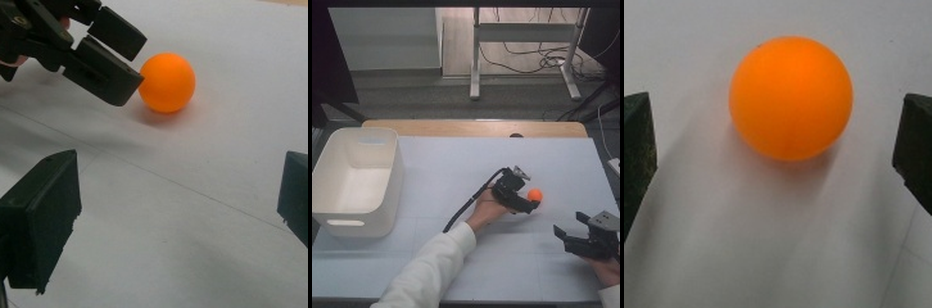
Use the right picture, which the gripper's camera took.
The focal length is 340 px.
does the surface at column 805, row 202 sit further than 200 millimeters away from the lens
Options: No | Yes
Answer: No
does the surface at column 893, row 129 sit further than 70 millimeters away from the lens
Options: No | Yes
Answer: Yes
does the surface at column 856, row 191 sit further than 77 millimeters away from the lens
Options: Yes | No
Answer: Yes
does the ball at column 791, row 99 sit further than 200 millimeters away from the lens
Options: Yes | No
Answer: No
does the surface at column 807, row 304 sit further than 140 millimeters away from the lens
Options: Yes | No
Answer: No
